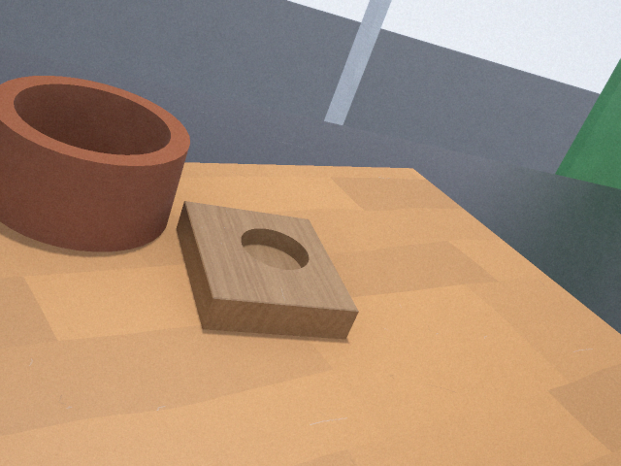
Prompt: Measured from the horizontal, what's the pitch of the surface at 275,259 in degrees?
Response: Around 0°

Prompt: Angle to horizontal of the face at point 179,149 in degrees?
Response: Around 1°

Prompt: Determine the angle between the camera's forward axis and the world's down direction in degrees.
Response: Around 63°

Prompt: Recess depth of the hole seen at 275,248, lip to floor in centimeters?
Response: Around 1 centimetre

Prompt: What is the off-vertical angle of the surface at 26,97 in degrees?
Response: Around 0°

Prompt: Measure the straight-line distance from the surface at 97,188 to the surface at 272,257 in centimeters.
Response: Around 10 centimetres

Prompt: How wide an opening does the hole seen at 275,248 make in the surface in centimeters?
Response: Around 4 centimetres

